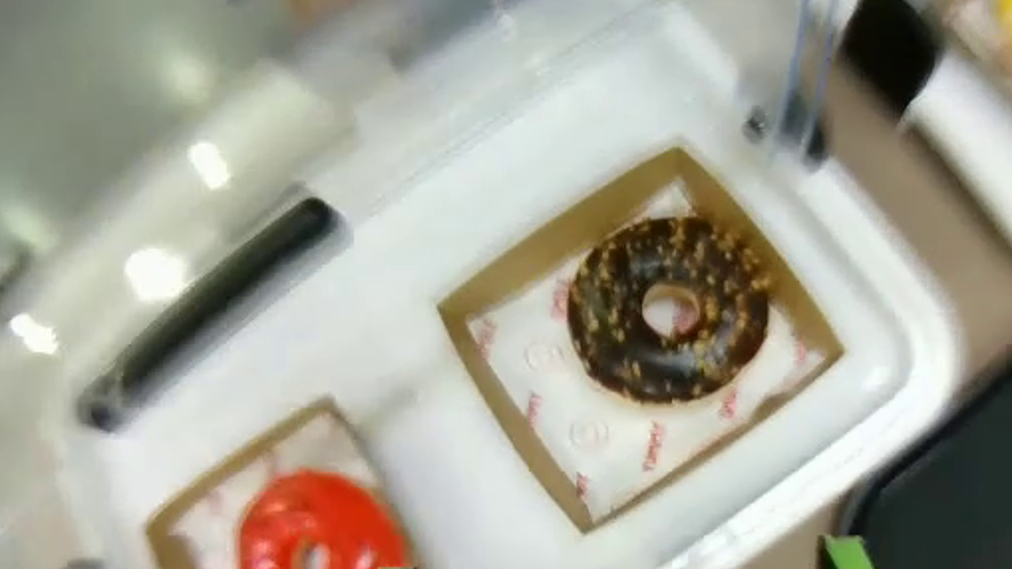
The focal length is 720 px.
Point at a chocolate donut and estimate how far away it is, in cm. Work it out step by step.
Position in the image: (680, 255)
Endpoints: (567, 310), (768, 310)
Apparent span = 768 - 567 = 201 px
Real span ≈ 9.2 cm
Distance from the camera = focal length · real span / apparent span = 720 · 9.2 / 201 = 33.0 cm
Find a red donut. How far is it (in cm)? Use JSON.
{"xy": [313, 538], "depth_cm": 31.8}
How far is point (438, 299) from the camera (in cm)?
36.4
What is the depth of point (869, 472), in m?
0.32
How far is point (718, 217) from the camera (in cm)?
34.1
